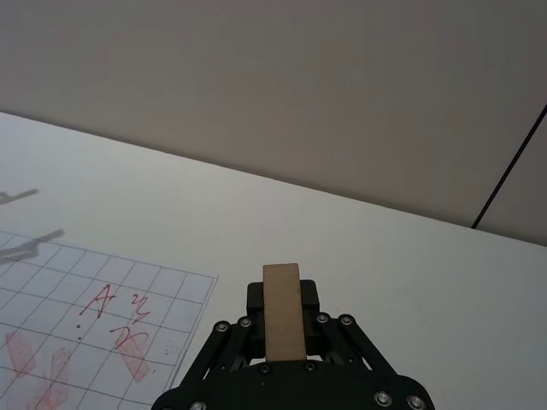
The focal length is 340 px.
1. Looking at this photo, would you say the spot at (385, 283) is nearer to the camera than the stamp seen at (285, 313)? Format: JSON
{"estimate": false}
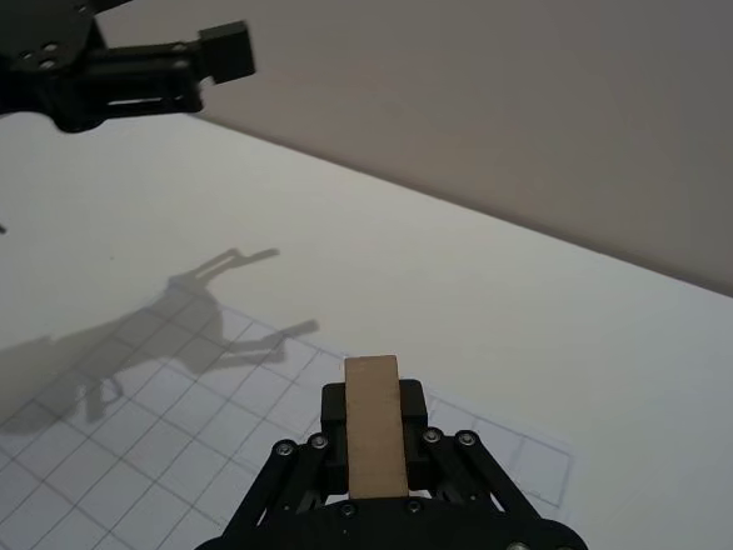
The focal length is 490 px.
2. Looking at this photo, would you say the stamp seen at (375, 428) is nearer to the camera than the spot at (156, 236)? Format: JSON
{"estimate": true}
